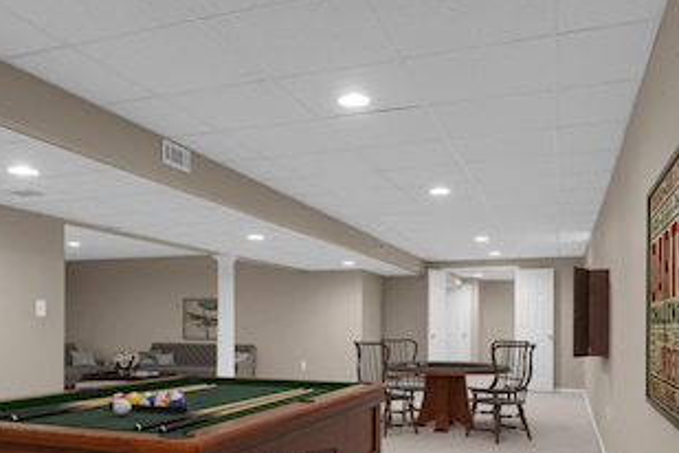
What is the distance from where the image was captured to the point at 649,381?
2750 mm

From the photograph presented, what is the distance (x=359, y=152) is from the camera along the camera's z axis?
4.60 meters

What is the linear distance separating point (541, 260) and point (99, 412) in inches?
388

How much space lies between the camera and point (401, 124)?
157 inches

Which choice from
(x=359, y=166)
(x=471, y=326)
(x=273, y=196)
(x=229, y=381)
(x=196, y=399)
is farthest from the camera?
(x=471, y=326)

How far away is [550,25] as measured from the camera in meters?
2.79

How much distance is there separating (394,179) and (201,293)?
6350mm

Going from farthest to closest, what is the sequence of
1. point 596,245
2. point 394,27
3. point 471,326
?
point 471,326
point 596,245
point 394,27

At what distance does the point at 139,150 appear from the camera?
402cm

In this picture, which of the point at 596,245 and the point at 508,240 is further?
the point at 508,240

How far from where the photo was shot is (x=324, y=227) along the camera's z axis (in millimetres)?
7110

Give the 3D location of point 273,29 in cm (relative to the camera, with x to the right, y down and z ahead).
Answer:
(-27, -76, 276)

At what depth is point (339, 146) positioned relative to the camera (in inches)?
175

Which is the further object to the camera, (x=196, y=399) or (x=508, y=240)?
(x=508, y=240)

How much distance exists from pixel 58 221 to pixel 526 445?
4.74m

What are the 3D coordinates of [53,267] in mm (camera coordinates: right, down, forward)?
(-2469, 361, 5596)

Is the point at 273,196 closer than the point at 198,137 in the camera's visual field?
No

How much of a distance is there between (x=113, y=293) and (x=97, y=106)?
8.34m

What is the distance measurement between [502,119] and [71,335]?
974 cm

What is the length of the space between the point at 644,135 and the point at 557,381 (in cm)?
888

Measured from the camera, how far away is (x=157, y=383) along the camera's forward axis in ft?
12.9

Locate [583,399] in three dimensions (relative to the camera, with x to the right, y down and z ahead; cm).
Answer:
(368, 263, 989)

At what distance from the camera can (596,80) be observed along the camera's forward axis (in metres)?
3.40
